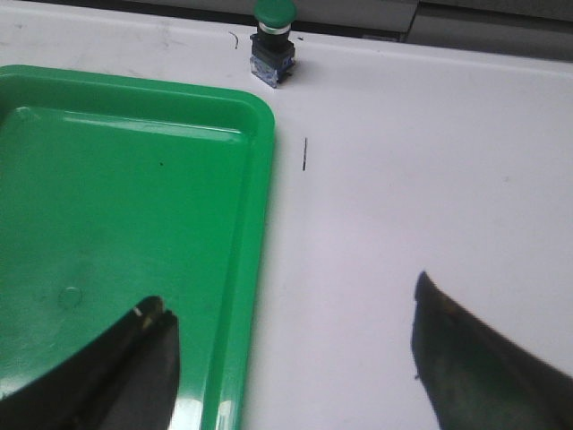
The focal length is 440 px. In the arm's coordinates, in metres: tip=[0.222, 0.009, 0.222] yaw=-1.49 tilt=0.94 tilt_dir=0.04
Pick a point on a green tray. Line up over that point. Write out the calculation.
Green tray: pixel (134, 179)
Spot straight below the gripper: (279, 426)
Offset right in the picture: about -0.121 m
Offset up in the picture: about 0.185 m
Picture right, in the arm's axes = (cos(yaw), sin(yaw)) = (cos(-1.49), sin(-1.49)) = (0.081, -0.997)
Picture up, in the arm's axes = (-sin(yaw), cos(yaw)) = (0.997, 0.081)
Move = offset right * picture right + offset up * picture up = -0.121 * (0.081, -0.997) + 0.185 * (0.997, 0.081) = (0.175, 0.136) m
New position = tip + move = (0.222, 0.009) + (0.175, 0.136) = (0.397, 0.145) m
Distance to move = sqrt(0.175^2 + 0.136^2) = 0.222 m
Already lined up (within 0.02 m)? 0.222 >= 0.02, so no
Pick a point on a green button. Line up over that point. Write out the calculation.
Green button: pixel (271, 15)
Spot straight below the gripper: (279, 426)
Offset right in the picture: about -0.007 m
Offset up in the picture: about 0.313 m
Picture right, in the arm's axes = (cos(yaw), sin(yaw)) = (cos(-1.49), sin(-1.49)) = (0.081, -0.997)
Picture up, in the arm's axes = (-sin(yaw), cos(yaw)) = (0.997, 0.081)
Move = offset right * picture right + offset up * picture up = -0.007 * (0.081, -0.997) + 0.313 * (0.997, 0.081) = (0.311, 0.032) m
New position = tip + move = (0.222, 0.009) + (0.311, 0.032) = (0.533, 0.041) m
Distance to move = sqrt(0.311^2 + 0.032^2) = 0.313 m
Already lined up (within 0.02 m)? 0.313 >= 0.02, so no
